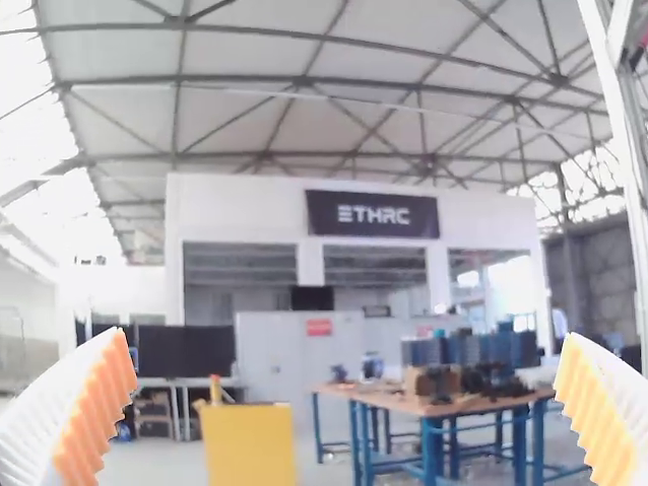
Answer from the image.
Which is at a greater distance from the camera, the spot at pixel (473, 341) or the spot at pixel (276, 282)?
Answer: the spot at pixel (276, 282)
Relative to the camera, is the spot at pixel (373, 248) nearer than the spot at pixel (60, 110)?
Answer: no
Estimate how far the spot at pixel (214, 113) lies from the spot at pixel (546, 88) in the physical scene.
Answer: ~3.10 meters
